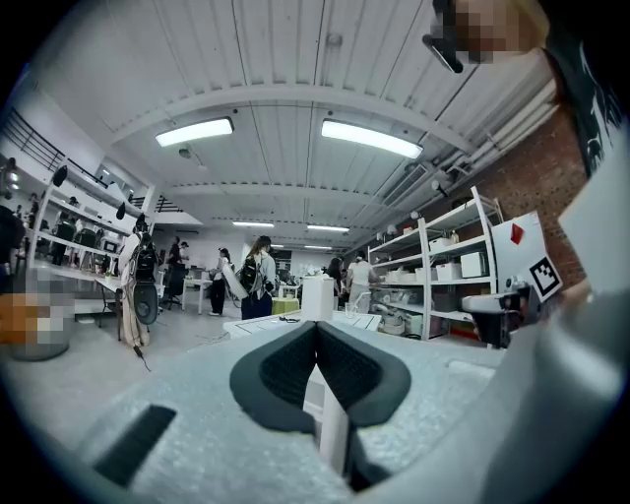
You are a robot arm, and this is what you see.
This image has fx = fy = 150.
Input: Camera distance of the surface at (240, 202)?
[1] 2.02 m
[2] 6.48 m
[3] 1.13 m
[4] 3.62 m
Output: [4]
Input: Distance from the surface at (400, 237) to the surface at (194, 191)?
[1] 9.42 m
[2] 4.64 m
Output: [2]
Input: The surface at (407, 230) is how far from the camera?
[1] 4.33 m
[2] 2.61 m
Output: [2]
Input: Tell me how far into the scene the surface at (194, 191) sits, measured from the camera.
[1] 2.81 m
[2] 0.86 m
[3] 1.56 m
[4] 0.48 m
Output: [1]
